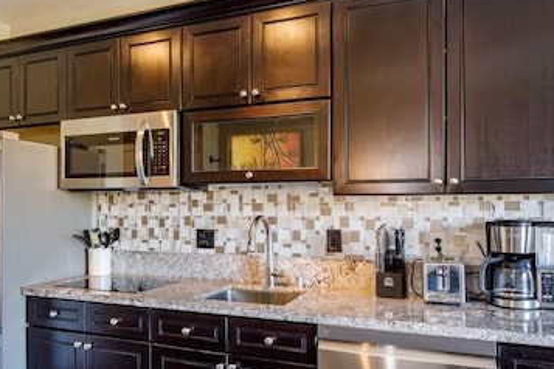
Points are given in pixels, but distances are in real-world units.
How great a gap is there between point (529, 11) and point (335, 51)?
776mm

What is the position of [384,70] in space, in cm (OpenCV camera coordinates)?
(47, -51, 231)

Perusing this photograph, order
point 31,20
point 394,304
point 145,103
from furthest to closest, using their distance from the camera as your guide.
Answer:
point 31,20, point 145,103, point 394,304

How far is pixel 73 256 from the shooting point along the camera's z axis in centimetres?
286

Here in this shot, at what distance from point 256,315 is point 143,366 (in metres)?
0.67

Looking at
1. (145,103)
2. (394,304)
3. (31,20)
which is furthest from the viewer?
(31,20)

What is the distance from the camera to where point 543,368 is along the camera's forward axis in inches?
70.4

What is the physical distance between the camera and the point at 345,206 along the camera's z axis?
8.75 feet

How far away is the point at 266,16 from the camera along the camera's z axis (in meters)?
2.47

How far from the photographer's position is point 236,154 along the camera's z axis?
8.24 feet

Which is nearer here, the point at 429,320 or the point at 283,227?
the point at 429,320

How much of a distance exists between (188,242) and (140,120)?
0.83 m

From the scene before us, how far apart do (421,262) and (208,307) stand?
108 cm

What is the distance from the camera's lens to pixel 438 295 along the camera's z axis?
227 cm

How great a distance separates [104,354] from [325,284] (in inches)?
48.5

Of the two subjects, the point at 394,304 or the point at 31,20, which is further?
the point at 31,20

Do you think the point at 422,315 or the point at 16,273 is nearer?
the point at 422,315

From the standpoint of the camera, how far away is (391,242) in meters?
2.49

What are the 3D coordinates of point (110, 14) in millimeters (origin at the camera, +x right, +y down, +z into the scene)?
(-1126, -1143, 3166)

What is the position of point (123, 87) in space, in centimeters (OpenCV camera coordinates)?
(-89, -56, 268)

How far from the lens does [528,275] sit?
7.18 feet

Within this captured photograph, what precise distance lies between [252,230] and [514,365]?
1.36 metres

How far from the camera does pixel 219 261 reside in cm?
287
